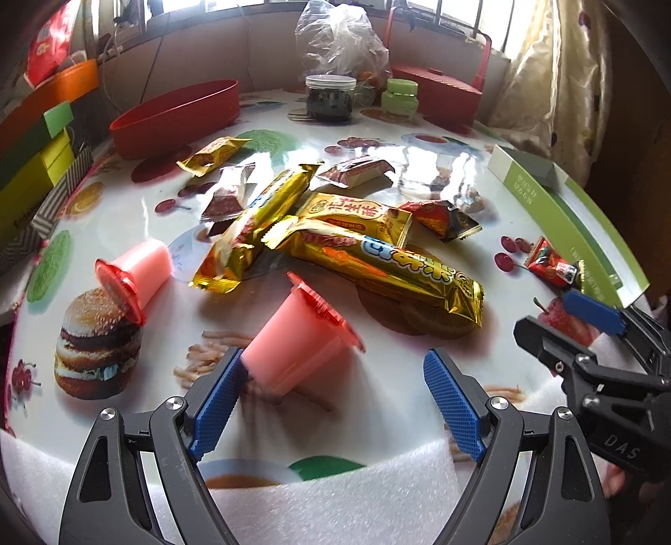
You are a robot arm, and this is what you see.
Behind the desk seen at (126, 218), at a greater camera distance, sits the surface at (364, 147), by 8.2 cm.
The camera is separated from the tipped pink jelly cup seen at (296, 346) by 9.7 cm.
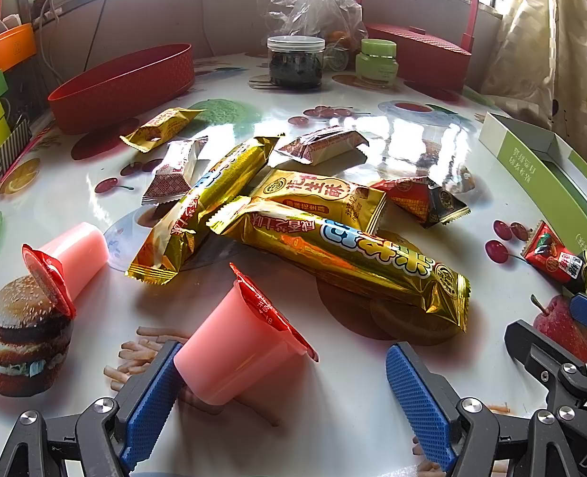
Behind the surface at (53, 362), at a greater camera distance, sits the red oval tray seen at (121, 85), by 14.5 cm.
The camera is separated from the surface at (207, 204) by 14.8 cm.
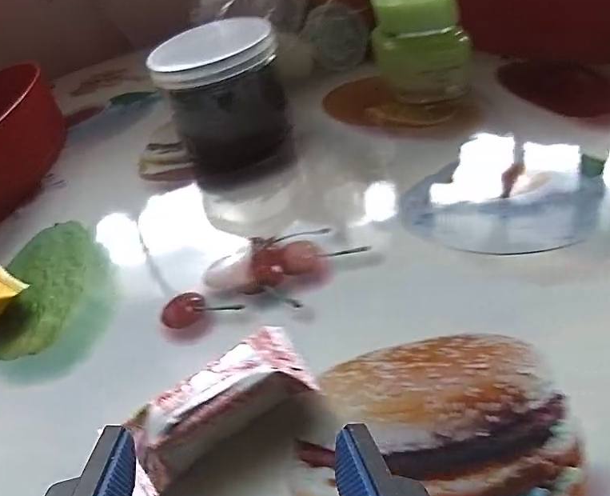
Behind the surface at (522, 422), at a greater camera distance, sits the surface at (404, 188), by 8.6 cm.
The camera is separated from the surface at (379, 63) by 28.2 cm.
